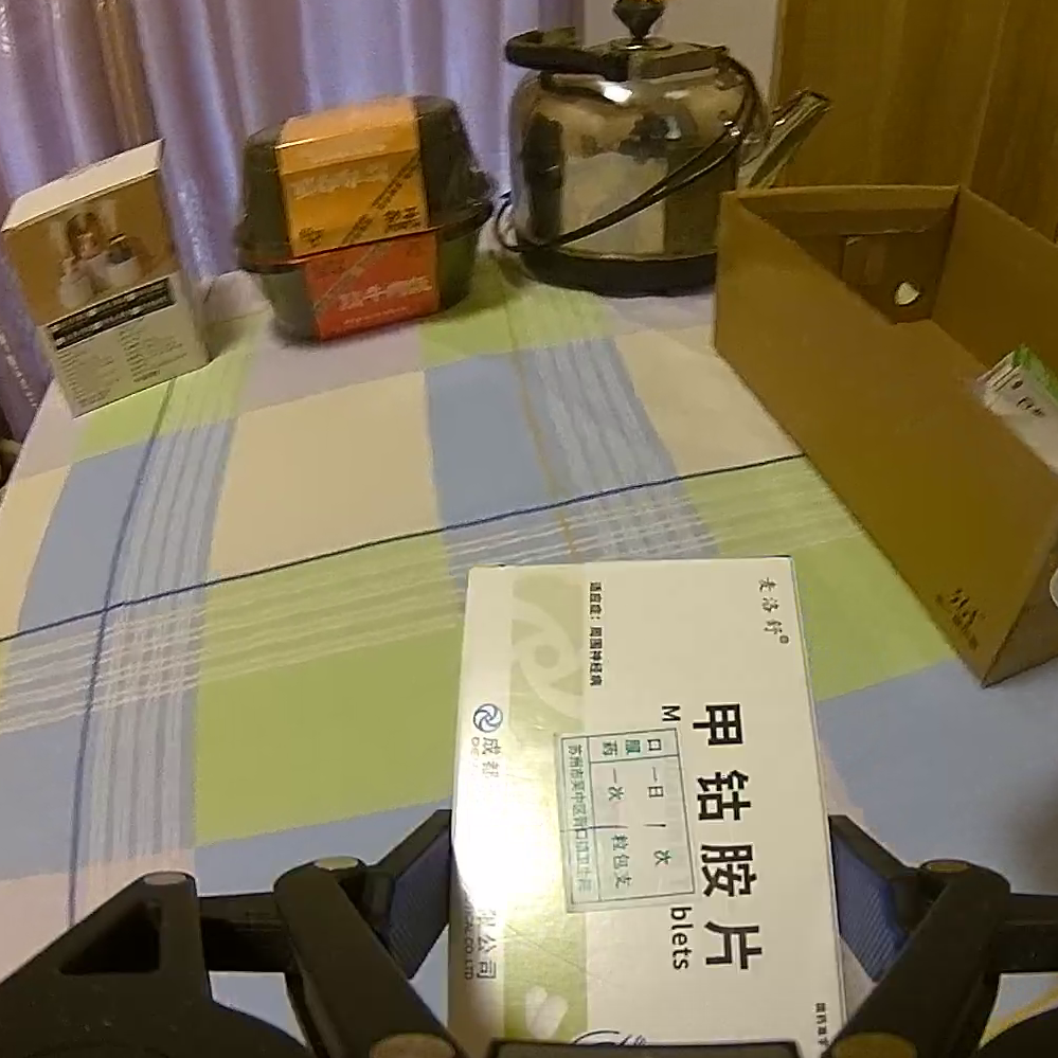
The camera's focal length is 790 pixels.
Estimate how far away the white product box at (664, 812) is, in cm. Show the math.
Real size ≈ 6.7 cm
Opposite edges: (454, 812), (825, 812)
Size in pixels = 825 - 454 = 371 px
Distance from the camera = focal length * real size / size in pixels = 790 * 6.7 / 371 = 14.3 cm
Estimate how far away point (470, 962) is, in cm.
12.5
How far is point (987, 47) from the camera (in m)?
0.691
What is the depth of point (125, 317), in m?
0.483
